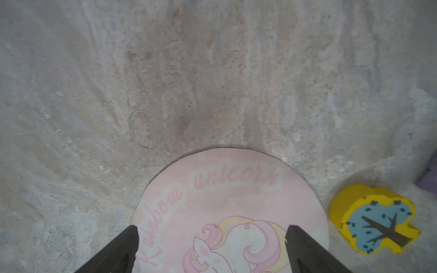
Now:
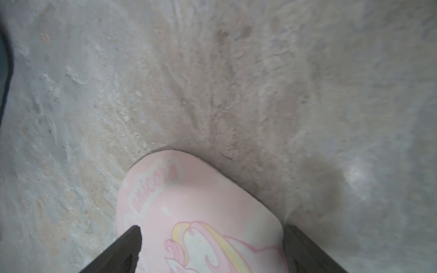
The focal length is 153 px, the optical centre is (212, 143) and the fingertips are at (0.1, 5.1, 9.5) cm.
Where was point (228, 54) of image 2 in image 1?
[137, 69]
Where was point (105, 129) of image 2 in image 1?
[22, 127]
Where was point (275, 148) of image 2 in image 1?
[176, 138]
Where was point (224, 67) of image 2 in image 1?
[135, 78]
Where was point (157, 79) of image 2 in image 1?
[78, 83]
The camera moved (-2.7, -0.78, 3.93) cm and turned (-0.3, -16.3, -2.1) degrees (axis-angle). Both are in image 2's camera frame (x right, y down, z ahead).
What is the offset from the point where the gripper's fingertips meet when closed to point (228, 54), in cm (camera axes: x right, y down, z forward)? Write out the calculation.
Match in image 1: (137, 69)
Lens distortion: small
Corrected for the turn = (137, 69) rotated by (0.3, 16.3, 2.1) degrees = (188, 73)
Shift in x = 188 - 228 = -40 px
Pixels from centre = 188 - 212 = -24 px
Depth = (focal length * move right - pixels from centre * move ahead) / shift = (153 * (-2.7) - (-24) * 3.93) / (-40) = (-413.1 - (-94.32)) / (-40) = -318.78 / (-40) = 8.0 cm
Right of the camera: about 0.8 cm
Down from the camera: about -4.3 cm
From the fingertips = (right, down, depth) - fingertips = (0.8, -4.3, 8.0) - (0.1, 5.1, 9.5) = (0.7, -9.4, -1.5) cm
Between the fingers? no
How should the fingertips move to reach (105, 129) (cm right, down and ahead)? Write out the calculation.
Match in image 1: (22, 127)
Lens distortion: small
Corrected for the turn = (22, 127) rotated by (0.3, 16.3, 2.1) degrees = (106, 125)
Shift in y = 125 - 129 = -4 px, too small to triangulate
Depth: about 12.5 cm
Right of the camera = (x - centre x) * depth / focal length = (105 - 212) * 12.5 / 153 = -8.7 cm
Down from the camera = (y - centre y) * depth / focal length = (129 - 143) * 12.5 / 153 = -1.1 cm
From the fingertips = (right, down, depth) - fingertips = (-8.7, -1.1, 12.5) - (0.1, 5.1, 9.5) = (-8.8, -6.2, 3.0) cm
Between the fingers? no
